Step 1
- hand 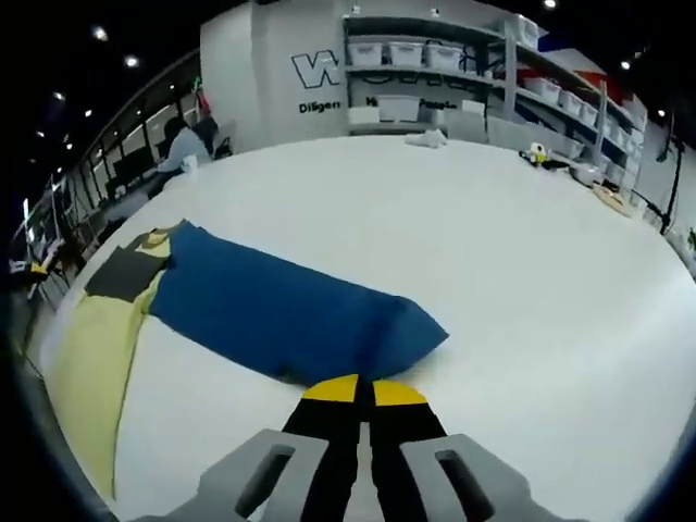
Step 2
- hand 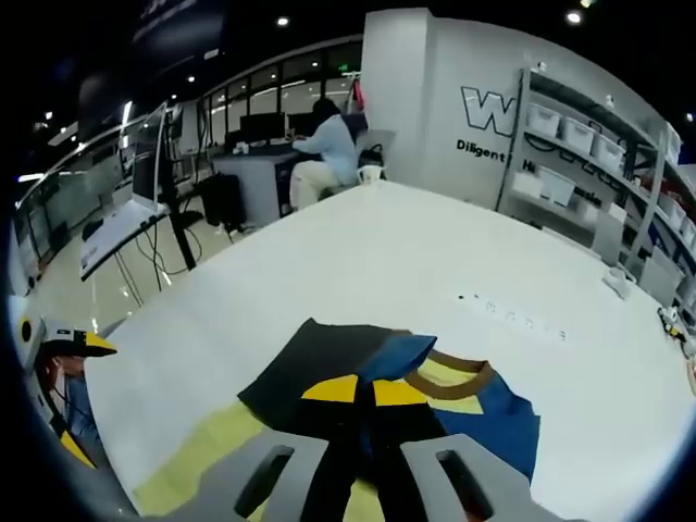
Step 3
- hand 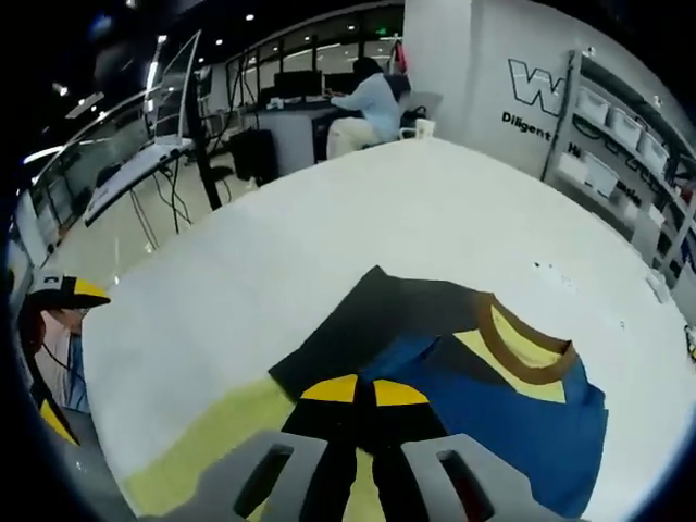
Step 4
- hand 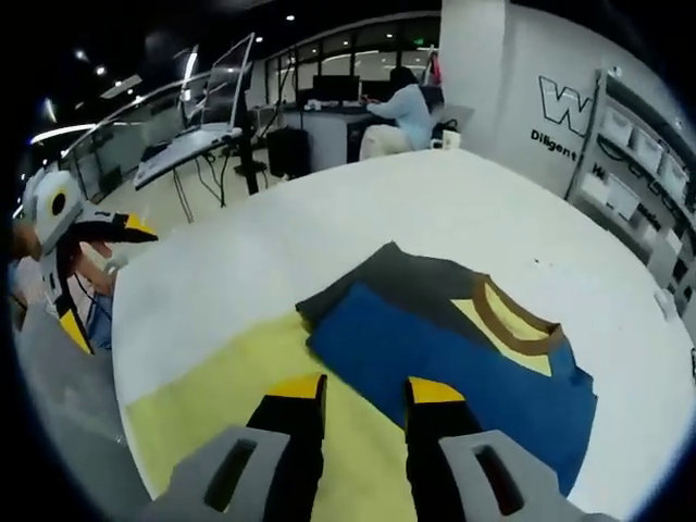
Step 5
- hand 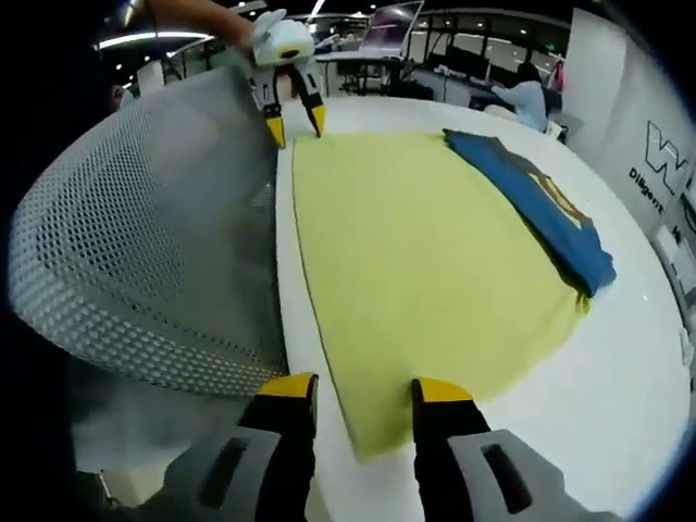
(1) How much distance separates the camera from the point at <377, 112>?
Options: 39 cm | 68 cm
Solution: 39 cm
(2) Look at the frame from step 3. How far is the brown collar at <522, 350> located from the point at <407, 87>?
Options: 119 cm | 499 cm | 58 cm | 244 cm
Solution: 244 cm
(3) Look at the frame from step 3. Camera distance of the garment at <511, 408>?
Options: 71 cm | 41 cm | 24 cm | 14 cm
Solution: 14 cm
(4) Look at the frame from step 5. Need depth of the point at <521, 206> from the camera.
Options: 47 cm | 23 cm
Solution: 23 cm
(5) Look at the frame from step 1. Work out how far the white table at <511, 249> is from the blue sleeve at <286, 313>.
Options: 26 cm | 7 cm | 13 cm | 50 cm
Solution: 26 cm
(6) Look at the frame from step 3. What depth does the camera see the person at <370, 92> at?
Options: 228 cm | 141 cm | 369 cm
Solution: 141 cm
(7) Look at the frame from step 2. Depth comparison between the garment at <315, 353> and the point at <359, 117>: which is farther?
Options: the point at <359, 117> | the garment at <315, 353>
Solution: the point at <359, 117>
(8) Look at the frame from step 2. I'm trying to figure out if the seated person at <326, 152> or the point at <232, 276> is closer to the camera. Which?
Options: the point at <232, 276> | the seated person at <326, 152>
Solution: the point at <232, 276>
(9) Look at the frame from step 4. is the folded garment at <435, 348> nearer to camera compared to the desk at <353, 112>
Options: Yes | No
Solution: Yes
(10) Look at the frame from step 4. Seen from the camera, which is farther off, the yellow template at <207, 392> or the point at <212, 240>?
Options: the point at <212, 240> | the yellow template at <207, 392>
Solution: the point at <212, 240>
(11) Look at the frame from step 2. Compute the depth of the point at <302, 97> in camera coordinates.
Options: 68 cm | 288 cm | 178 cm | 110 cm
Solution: 288 cm
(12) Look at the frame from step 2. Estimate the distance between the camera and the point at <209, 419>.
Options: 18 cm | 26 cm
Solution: 18 cm
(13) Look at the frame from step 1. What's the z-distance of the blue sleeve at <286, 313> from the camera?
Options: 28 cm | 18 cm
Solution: 18 cm
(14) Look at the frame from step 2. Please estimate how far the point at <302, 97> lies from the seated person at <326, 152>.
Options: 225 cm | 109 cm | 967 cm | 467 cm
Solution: 225 cm
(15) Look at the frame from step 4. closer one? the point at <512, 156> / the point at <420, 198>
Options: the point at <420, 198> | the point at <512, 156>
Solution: the point at <420, 198>
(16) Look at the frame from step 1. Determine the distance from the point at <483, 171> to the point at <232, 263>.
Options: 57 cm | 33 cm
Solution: 57 cm
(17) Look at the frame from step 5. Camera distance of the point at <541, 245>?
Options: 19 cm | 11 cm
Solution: 19 cm
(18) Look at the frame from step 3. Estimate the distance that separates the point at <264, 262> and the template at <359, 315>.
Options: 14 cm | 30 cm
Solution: 14 cm
